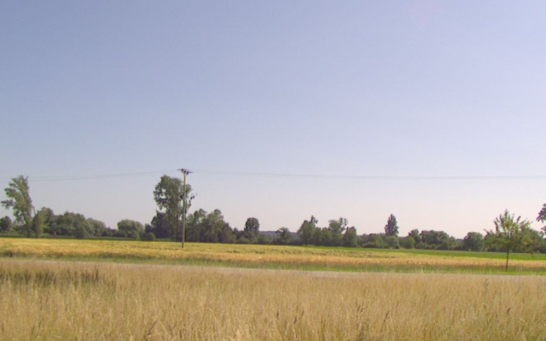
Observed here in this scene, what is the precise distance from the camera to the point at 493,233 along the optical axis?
45.0m

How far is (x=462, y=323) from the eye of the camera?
712 cm

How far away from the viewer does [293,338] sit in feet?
22.2

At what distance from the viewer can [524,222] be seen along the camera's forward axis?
144ft

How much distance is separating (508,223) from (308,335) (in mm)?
40744

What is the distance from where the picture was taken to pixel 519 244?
43713 millimetres

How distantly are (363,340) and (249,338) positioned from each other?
1.30 metres

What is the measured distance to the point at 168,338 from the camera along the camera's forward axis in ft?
20.6

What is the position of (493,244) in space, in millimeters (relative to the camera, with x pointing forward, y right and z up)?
(45501, 15965, -5164)

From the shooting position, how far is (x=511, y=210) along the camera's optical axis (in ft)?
145

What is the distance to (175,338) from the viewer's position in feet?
21.3

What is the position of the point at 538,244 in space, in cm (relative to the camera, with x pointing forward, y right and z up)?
(4390, 1847, -501)

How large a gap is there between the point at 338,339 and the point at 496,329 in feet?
6.95

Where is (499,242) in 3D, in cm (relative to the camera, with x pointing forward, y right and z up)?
(4506, 1628, -502)

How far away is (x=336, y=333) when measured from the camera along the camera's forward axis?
722 cm

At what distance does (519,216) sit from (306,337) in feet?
139
